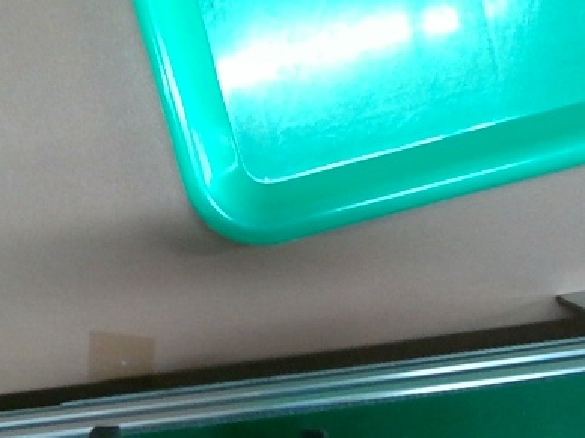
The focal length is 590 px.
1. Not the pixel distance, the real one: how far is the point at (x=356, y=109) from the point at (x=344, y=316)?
Taking depth into account, the point at (x=356, y=109) and the point at (x=344, y=316) are 8.7 cm apart.
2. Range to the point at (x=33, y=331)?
The range from the camera to the point at (x=33, y=331) is 25.0 cm.
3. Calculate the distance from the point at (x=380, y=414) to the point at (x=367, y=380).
The estimated distance from the point at (x=367, y=380) to the point at (x=380, y=414) is 1.5 cm.
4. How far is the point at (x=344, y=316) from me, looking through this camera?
The camera sees the point at (x=344, y=316) at a depth of 25.0 cm.
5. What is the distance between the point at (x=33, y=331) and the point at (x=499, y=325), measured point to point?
Straight-line distance, the point at (x=33, y=331) to the point at (x=499, y=325): 20.3 cm.
